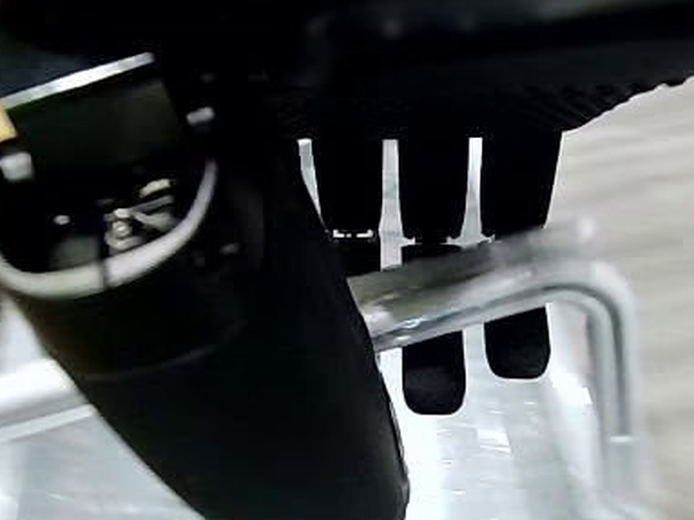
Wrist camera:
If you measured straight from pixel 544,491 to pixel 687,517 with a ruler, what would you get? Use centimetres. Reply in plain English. The distance from pixel 544,491 to pixel 687,517 is 36.3 centimetres.
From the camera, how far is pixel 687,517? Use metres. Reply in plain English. The camera is separated from pixel 687,517 by 0.521 metres.
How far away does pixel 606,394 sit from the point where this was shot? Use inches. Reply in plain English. Along the camera's viewing axis, pixel 606,394 is 6.0 inches out.
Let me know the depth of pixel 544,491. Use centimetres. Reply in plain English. The depth of pixel 544,491 is 28.8 centimetres.
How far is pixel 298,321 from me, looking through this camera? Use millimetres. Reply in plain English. The distance from the camera to pixel 298,321 is 62 millimetres.
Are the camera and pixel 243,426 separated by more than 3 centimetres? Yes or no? yes
